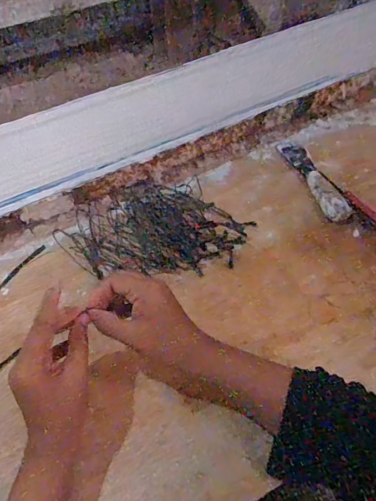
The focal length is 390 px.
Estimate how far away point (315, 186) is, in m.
0.566
